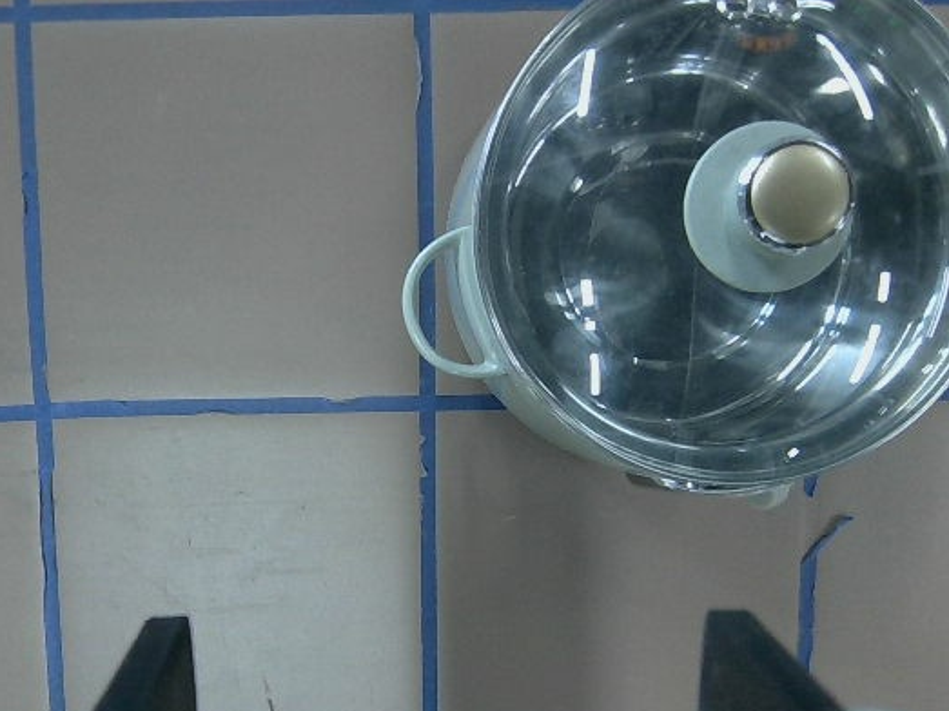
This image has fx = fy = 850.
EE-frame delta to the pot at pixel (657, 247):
Right: 5 inches / up: 3 inches / forward: 13 inches
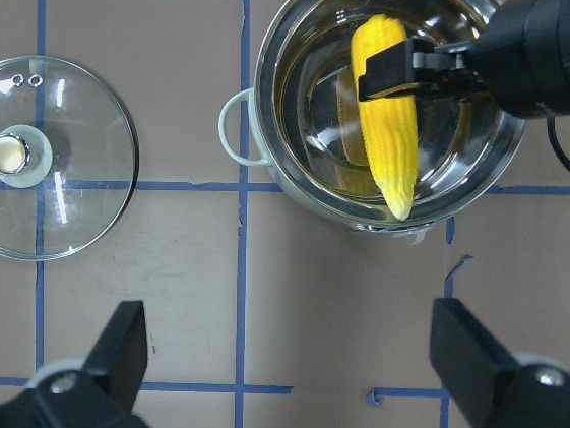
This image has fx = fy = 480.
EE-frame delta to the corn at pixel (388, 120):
Right: 4 inches / up: 2 inches / forward: 10 inches
